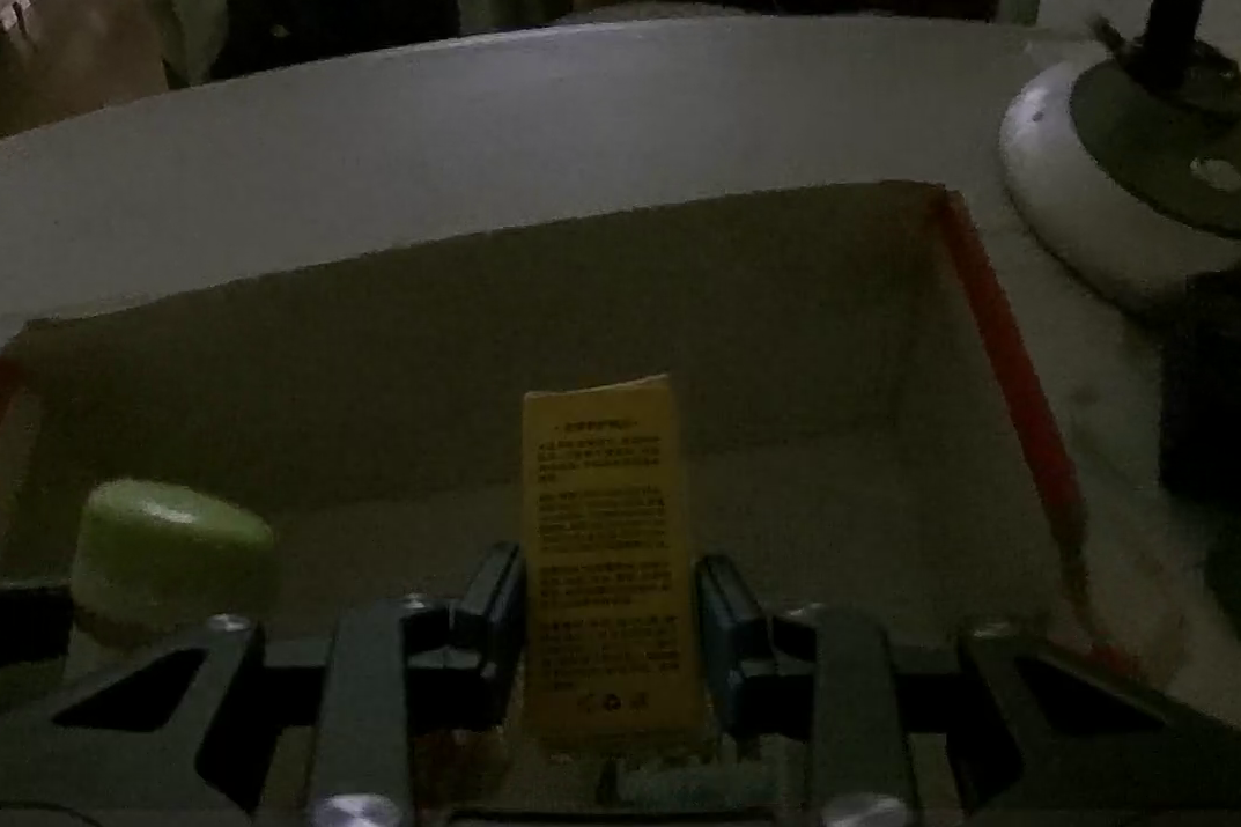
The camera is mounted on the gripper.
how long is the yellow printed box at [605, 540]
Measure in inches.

I make the yellow printed box at [605, 540] about 2.2 in.

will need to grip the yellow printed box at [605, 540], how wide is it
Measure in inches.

1.0 in

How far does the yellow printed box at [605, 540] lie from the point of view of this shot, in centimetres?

Its depth is about 12.6 cm.

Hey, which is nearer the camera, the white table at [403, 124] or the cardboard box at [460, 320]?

It's the cardboard box.

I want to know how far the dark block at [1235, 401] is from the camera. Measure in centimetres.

Close to 22.5 cm.

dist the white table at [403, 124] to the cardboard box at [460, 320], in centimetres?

Best guess: 23.5 cm.

